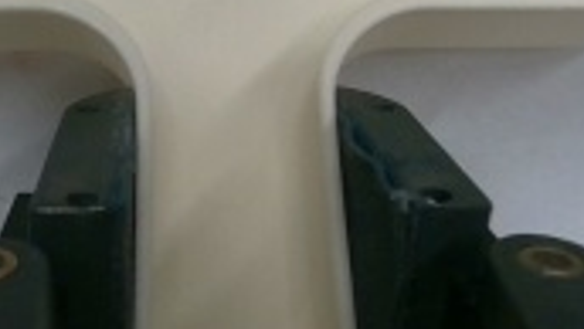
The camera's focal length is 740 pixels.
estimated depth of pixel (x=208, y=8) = 4 inches
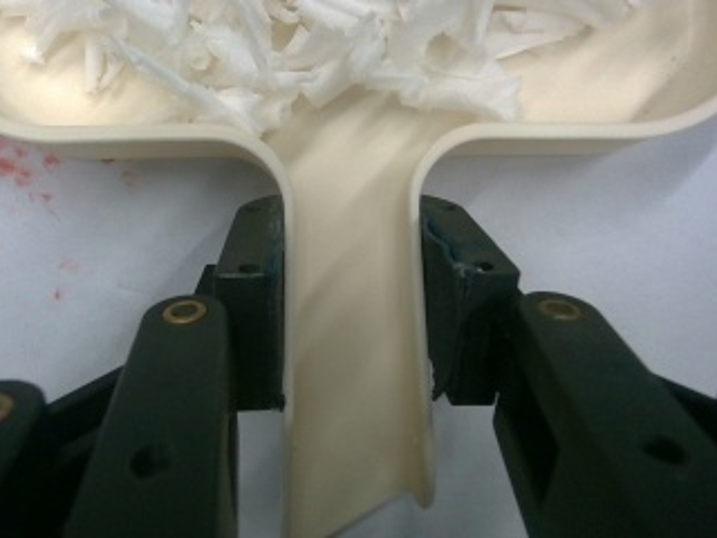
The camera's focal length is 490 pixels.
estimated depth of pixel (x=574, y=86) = 4 inches
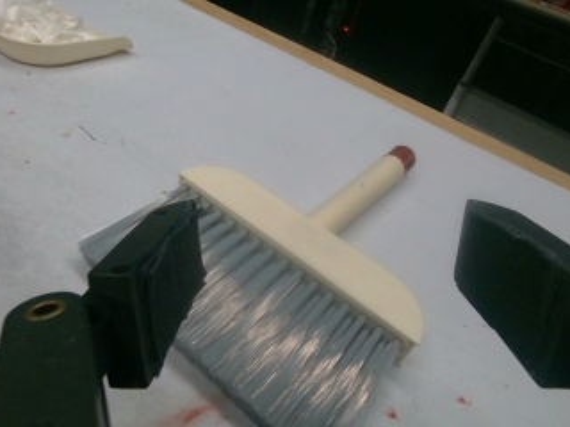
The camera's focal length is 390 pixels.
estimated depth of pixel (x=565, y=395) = 8 inches
